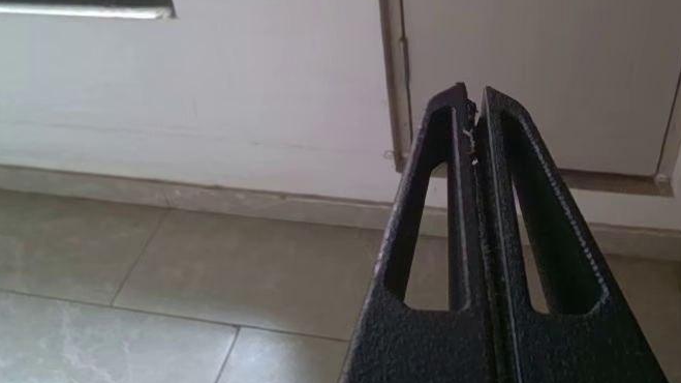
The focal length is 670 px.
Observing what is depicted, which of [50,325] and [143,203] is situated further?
[143,203]

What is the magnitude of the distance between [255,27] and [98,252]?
2.292 feet

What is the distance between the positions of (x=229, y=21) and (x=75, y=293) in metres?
0.71

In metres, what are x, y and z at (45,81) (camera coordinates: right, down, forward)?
(-0.626, -0.240, 1.506)

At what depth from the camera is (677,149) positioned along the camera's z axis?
1211mm

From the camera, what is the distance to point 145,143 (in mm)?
1559

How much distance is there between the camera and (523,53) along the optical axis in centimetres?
115.9

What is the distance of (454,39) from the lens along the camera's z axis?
117.7cm

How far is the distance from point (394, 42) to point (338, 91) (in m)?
0.15

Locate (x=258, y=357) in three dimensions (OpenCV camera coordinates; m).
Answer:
(-0.153, 0.319, 1.366)

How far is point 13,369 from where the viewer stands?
1440mm

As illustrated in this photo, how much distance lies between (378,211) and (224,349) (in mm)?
427

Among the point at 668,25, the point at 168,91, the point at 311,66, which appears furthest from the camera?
the point at 168,91

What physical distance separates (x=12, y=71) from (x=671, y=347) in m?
1.46

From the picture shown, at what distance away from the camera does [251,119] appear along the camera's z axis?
55.82 inches

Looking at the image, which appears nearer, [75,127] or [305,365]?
[305,365]

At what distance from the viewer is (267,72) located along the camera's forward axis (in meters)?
1.31

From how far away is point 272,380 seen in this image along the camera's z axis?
52.20 inches

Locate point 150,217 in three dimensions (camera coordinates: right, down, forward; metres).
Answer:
(-0.446, 0.058, 1.672)

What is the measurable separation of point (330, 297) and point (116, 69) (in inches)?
25.24

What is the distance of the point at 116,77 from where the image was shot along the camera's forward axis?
1.44m

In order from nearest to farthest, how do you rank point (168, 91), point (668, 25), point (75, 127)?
1. point (668, 25)
2. point (168, 91)
3. point (75, 127)

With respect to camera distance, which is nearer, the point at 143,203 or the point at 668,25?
the point at 668,25
